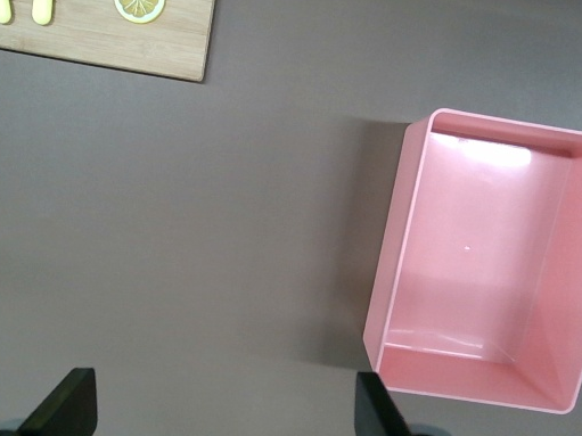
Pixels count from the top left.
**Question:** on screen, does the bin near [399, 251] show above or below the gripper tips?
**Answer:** Above.

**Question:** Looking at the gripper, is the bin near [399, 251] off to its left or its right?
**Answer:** Right.

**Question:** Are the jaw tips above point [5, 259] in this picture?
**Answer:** No.

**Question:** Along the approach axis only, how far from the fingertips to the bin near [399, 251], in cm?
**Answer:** 33.2 cm.

